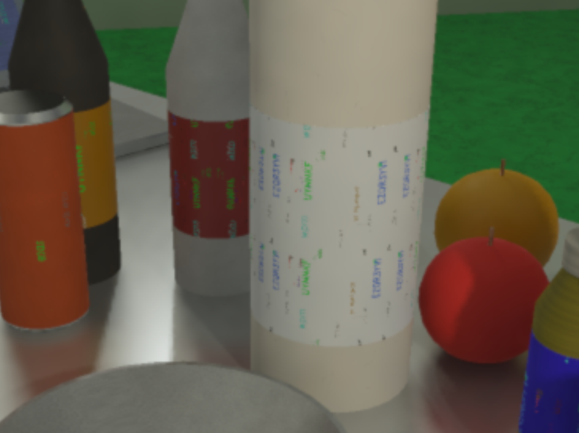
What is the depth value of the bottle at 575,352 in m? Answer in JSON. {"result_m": 0.460}
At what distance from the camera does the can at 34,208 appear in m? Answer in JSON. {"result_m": 0.578}
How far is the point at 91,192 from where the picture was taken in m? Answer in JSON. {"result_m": 0.648}
